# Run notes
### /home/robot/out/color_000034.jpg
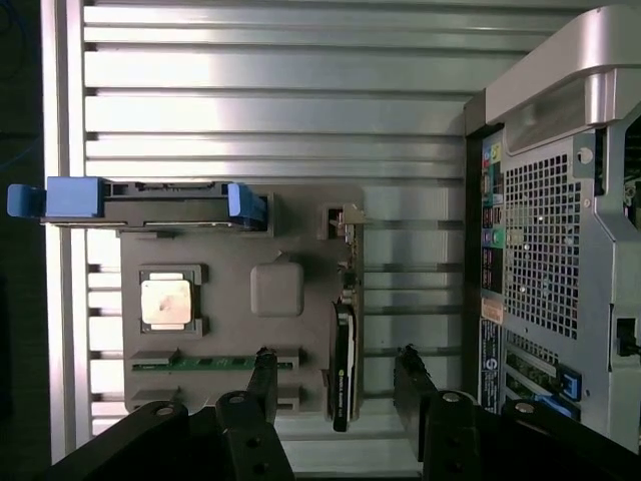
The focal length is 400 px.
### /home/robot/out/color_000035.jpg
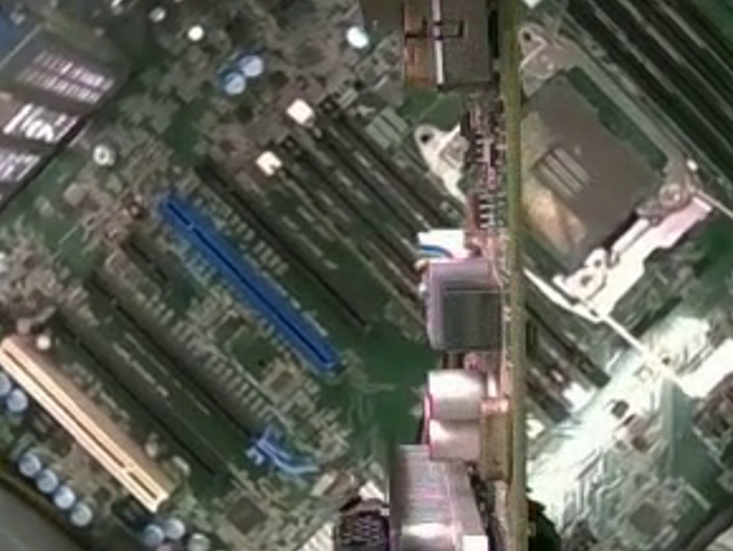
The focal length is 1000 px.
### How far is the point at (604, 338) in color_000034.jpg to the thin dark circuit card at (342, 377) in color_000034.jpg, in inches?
That's roughly 6.4 inches.

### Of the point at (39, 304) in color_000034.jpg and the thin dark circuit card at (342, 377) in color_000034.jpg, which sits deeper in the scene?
My answer is the point at (39, 304) in color_000034.jpg.

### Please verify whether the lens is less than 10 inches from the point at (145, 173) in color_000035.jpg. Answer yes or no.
No

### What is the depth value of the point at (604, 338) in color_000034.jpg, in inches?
Depth: 8.1 inches.

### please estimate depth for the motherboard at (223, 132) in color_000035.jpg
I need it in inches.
About 15.1 inches.

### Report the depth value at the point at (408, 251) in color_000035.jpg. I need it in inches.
About 15.1 inches from the camera.

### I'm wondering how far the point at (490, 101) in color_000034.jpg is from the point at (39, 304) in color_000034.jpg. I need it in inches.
My estimate is 54.0 inches.

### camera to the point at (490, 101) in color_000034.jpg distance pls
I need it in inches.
11.9 inches, roughly.

